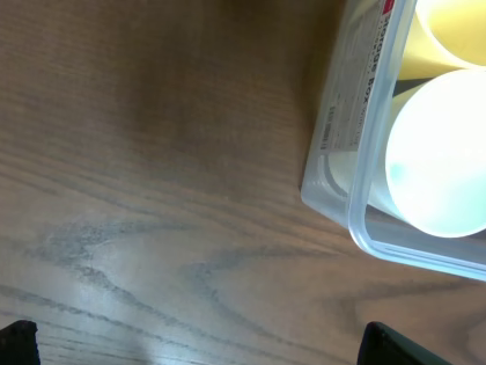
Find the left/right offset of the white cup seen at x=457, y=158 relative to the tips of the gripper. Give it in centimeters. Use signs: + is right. 13.0
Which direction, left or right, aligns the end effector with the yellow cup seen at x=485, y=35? right
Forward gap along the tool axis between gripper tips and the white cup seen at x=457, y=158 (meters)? 0.107
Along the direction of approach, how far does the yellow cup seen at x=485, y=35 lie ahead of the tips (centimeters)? 14.4
